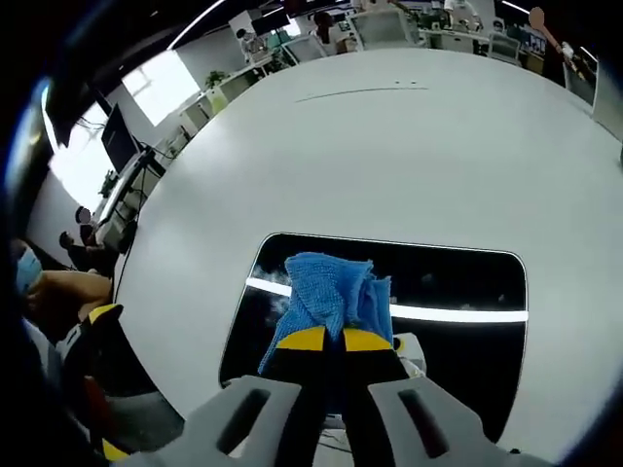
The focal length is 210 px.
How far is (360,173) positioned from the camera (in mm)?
209

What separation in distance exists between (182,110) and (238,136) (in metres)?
4.616

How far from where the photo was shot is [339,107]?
1.049 feet

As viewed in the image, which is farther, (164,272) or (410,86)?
(410,86)

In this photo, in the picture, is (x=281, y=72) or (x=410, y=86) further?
(x=281, y=72)

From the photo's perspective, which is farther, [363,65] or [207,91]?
[207,91]

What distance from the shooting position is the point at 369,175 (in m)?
0.203

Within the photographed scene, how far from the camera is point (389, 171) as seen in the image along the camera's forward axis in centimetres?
19.8

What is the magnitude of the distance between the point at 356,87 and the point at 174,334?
1.806 feet

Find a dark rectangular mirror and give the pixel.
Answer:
(458, 337)

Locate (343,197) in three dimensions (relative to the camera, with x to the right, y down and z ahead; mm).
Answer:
(21, -39, 199)

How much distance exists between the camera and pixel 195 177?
36.9cm

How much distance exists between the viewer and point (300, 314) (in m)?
0.117

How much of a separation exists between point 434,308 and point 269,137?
357 mm

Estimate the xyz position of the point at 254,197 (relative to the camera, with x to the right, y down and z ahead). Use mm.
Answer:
(-85, -50, 246)

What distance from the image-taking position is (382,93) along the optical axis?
314 mm

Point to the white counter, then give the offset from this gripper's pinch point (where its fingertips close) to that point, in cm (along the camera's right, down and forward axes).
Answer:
(389, 156), offset (6.5, -14.6, 8.3)

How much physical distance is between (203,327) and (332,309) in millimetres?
152

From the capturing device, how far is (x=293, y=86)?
52.5cm

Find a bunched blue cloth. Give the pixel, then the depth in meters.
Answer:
(331,298), 0.109 meters
